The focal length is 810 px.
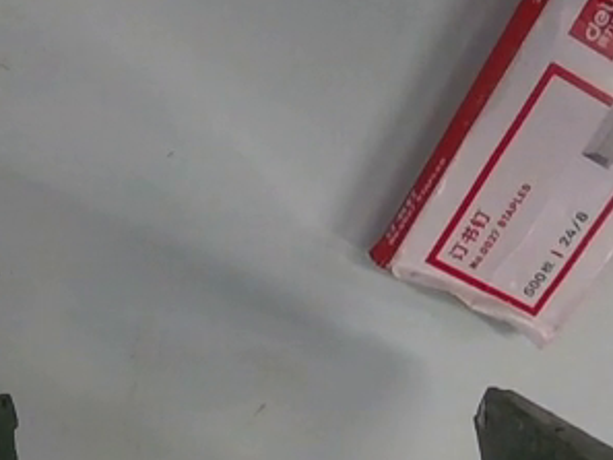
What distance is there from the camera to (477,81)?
15.6 cm

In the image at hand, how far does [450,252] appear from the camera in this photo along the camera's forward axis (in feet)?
0.521

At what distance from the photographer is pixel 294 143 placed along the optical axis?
160 millimetres

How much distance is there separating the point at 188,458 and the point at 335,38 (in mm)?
95

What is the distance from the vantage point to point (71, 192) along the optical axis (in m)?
0.157

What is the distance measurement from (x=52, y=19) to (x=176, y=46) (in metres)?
0.023

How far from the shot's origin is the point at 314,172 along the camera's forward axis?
162mm

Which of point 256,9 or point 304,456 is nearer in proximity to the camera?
point 256,9

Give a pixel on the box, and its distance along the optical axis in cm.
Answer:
(558, 141), 15.5 cm

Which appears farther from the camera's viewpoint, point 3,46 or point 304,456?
point 304,456

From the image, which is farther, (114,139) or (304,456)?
(304,456)

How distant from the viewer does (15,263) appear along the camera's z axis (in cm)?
16.0

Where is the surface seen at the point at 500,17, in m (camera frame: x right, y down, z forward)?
(0.036, -0.039, 0.156)

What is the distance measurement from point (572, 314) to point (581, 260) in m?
0.019

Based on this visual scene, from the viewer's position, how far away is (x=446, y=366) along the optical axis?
0.579 feet

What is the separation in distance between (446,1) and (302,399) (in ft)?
0.284

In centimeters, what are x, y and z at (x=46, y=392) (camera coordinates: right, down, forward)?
(-5.6, 3.5, 16.9)

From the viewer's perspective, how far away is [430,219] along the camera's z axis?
156mm
